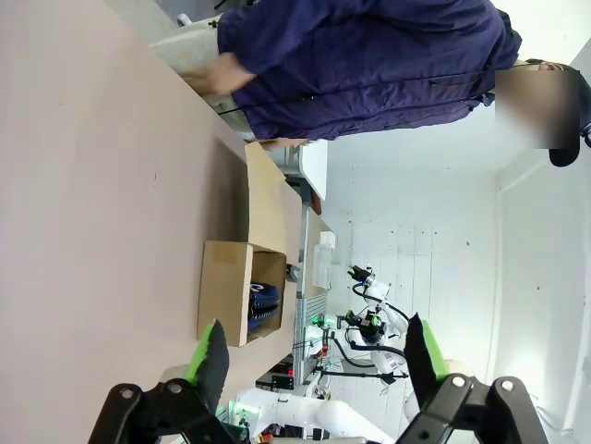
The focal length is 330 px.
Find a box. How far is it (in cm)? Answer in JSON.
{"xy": [233, 273], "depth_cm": 56.4}
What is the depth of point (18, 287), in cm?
22.9
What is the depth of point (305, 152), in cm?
132.3
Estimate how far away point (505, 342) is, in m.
2.70
